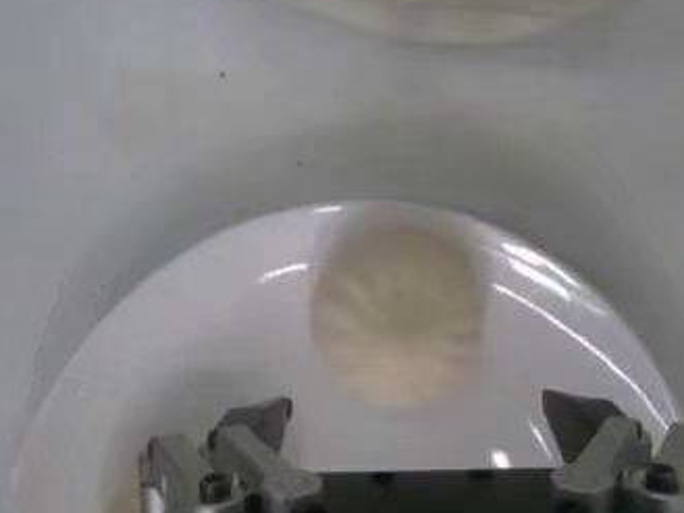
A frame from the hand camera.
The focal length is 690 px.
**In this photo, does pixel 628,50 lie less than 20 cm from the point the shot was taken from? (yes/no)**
No.

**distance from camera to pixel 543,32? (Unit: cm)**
About 35.5 cm.

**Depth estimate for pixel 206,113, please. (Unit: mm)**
About 352 mm.

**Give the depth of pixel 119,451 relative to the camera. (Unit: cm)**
About 32.2 cm.

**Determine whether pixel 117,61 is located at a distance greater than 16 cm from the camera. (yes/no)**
Yes.

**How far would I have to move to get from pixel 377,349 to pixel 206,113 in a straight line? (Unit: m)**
About 0.151 m.

